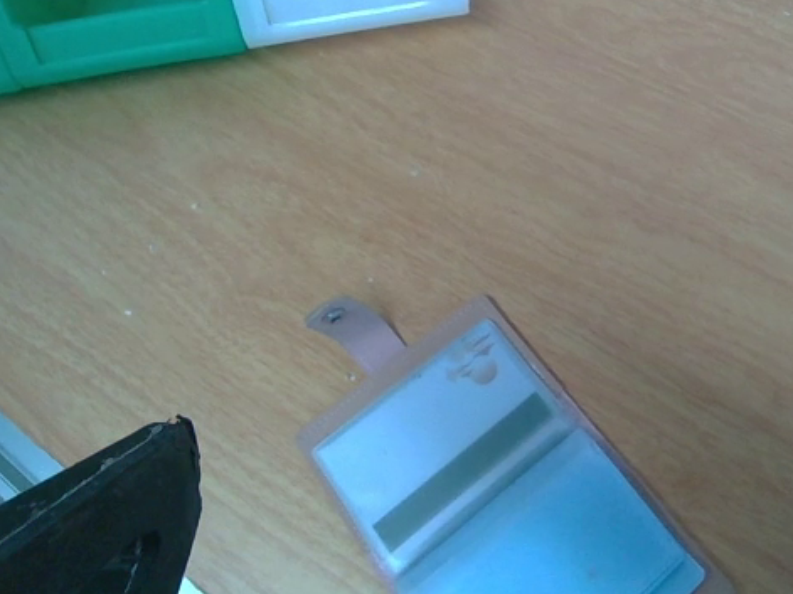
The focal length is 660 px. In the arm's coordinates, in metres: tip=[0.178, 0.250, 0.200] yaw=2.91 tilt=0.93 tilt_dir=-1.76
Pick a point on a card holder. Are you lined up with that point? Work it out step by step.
Card holder: pixel (502, 500)
Where the gripper would land if lowered straight down: (533, 529)
Offset right in the image ≈ -0.012 m
Offset up in the image ≈ 0.011 m
Image right, in the arm's axes = (cos(yaw), sin(yaw)) = (cos(2.91), sin(2.91)) = (-0.973, 0.230)
Image up, in the arm's axes = (-sin(yaw), cos(yaw)) = (-0.230, -0.973)
Move = offset right · image right + offset up · image up = -0.012 · (-0.973, 0.230) + 0.011 · (-0.230, -0.973) = (0.009, -0.013) m
Goal = tip + move = (0.178, 0.250) + (0.009, -0.013) = (0.187, 0.237) m
Distance to move = √(0.009² + (-0.013)²) = 0.016 m
Lined up (within 0.02 m)? 0.016 < 0.02, so yes
